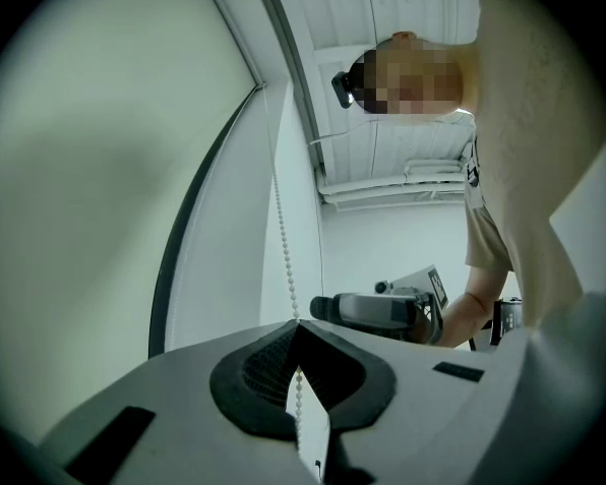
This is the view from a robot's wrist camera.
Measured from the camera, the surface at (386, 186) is 1.603 metres away.
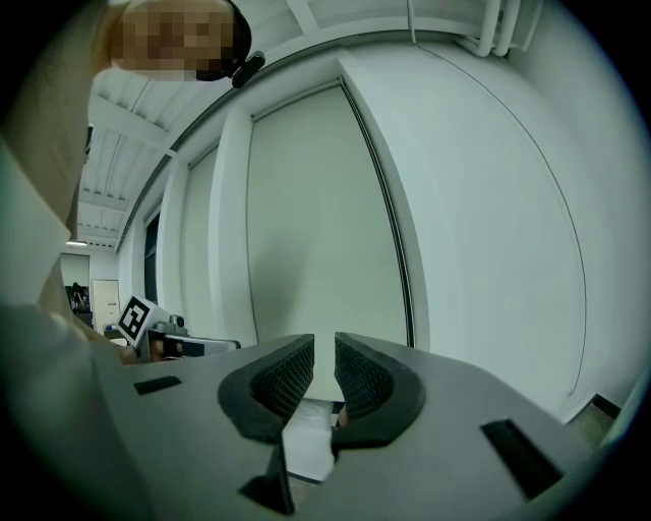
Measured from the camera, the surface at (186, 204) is 1.145 metres away.
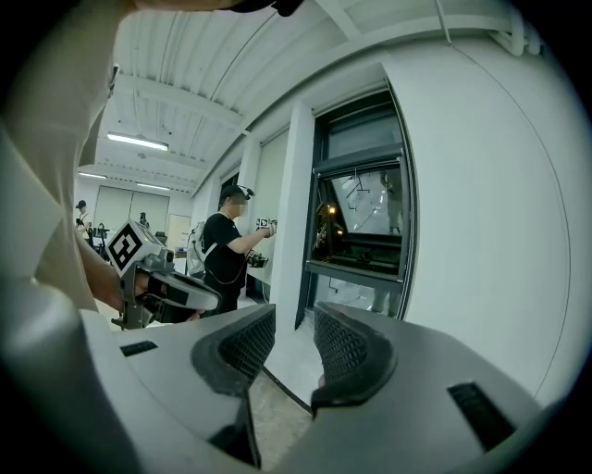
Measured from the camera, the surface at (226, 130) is 1.870 metres away.
